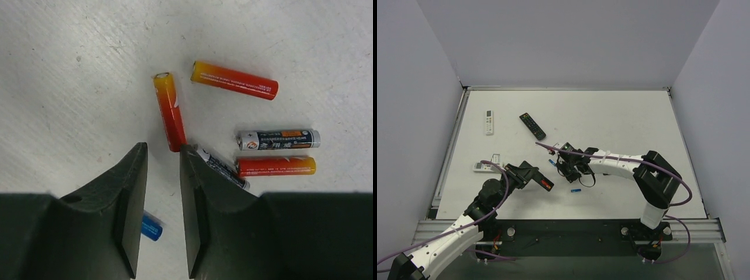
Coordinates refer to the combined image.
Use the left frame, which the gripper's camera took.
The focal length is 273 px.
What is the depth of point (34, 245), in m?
0.030
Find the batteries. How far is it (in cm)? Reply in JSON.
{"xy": [235, 79], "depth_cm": 13.3}
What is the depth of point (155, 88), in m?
0.139
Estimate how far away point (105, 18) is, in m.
0.132
